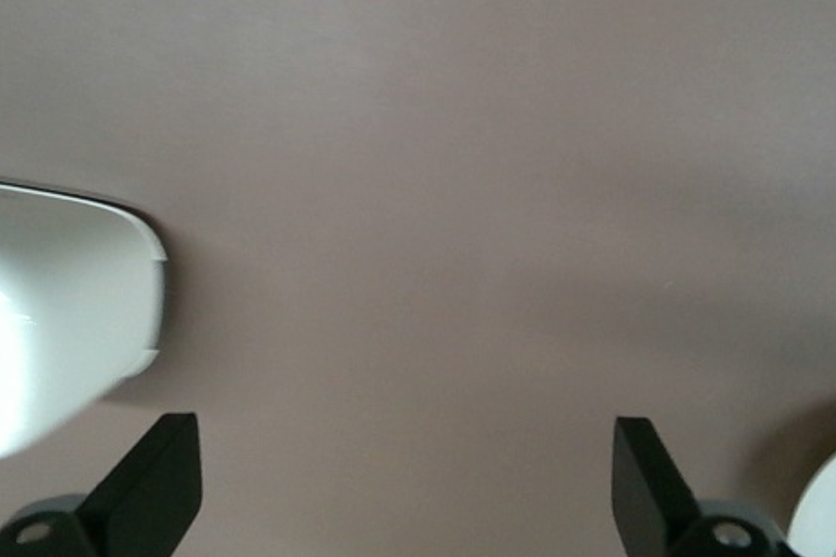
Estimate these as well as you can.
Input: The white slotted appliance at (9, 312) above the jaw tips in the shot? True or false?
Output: True.
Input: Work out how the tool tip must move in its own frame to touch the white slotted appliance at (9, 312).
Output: Left by 0.228 m, down by 0.021 m and forward by 0.210 m.
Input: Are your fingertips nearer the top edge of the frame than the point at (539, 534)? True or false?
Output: True.
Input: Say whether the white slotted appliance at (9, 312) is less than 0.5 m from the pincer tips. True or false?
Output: True.
